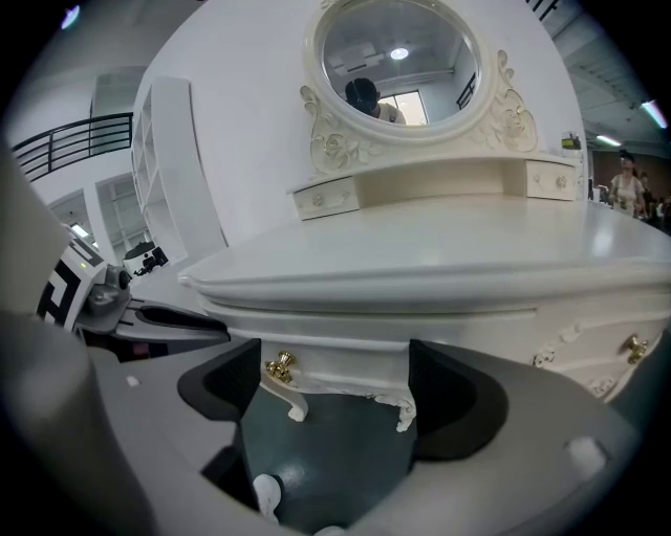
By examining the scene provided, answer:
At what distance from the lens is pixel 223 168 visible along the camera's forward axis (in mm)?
611

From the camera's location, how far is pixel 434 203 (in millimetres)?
196

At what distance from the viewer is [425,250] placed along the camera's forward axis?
0.106m

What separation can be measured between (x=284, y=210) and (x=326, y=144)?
0.293 m

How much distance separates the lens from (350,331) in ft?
0.303

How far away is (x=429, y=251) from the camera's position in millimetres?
104

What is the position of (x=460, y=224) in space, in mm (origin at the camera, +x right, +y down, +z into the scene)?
(109, -35, 111)

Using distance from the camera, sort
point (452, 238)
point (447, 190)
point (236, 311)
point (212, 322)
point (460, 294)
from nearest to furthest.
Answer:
point (460, 294)
point (452, 238)
point (236, 311)
point (212, 322)
point (447, 190)

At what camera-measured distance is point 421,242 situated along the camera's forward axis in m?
0.095

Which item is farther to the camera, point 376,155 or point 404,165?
point 376,155

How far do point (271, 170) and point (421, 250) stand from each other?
2.049ft

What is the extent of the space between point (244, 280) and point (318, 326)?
0.072m

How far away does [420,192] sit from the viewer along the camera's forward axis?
35.5 cm

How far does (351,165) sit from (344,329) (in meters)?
0.443

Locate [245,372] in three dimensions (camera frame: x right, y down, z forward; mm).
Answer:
(-41, 50, 61)

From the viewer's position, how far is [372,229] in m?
0.140

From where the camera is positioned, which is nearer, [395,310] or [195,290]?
[395,310]

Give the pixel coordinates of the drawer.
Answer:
(337, 361)
